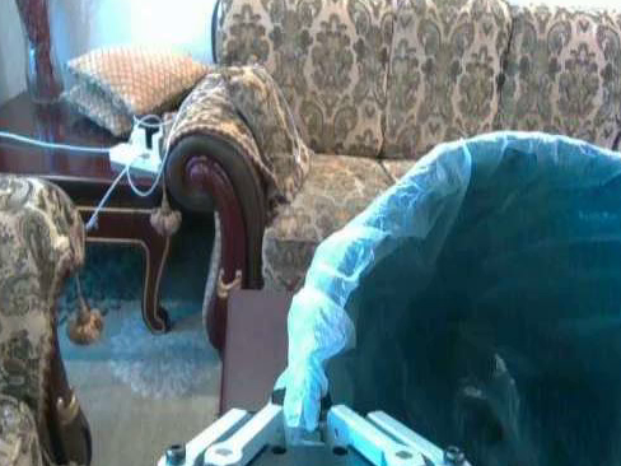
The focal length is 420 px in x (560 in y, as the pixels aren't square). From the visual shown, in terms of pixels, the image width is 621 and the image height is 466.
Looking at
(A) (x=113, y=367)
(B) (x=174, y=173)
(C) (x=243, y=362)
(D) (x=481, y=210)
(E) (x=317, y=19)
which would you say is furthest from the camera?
(E) (x=317, y=19)

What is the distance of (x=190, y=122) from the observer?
1.254 metres

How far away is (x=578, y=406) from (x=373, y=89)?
1.657 meters

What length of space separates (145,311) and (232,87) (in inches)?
26.87

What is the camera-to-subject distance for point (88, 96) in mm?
1596

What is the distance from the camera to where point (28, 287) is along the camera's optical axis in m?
0.762

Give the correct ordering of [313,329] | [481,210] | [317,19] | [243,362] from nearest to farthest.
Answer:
[313,329] < [481,210] < [243,362] < [317,19]

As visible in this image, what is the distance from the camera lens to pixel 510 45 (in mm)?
1891

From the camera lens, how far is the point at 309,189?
1512 millimetres

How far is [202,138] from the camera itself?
1238 mm

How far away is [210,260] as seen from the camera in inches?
57.33

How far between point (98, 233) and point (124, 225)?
0.310 feet

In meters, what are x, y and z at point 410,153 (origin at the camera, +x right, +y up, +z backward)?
(0.433, 0.260, -1.881)

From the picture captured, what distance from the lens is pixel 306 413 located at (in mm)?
154

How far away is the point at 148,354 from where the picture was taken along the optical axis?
146.1 cm

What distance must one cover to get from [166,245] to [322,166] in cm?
66.7

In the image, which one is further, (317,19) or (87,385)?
(317,19)

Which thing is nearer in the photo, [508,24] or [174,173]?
[174,173]

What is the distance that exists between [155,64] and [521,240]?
5.445ft

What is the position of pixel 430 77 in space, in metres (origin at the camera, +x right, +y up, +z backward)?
(0.511, 0.501, -1.856)

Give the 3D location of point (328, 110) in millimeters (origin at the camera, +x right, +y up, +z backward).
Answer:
(72, 390, -1799)

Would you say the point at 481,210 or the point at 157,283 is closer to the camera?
the point at 481,210

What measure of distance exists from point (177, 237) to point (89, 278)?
1.257 feet
